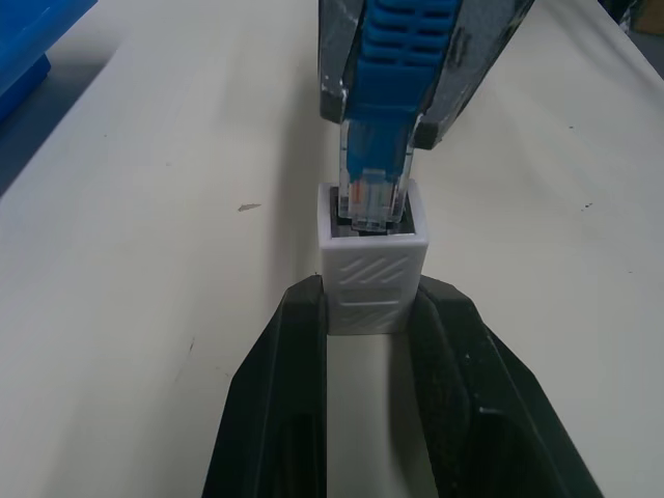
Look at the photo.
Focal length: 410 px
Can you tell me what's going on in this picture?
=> Black gripper fingers hold a small white plastic coupler above a pale surface while a clear plug with a blue boot, held by grey jaws, sits at its opening.
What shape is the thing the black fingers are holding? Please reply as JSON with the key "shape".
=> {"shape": "rectangular box"}
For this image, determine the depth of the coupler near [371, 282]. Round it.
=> ~3 inches
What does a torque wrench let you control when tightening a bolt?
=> how tightly it's turned
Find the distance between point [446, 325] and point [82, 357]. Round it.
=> ~4 inches
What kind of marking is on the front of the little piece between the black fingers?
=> raised diagonal stripes
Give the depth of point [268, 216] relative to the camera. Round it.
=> ~5 inches
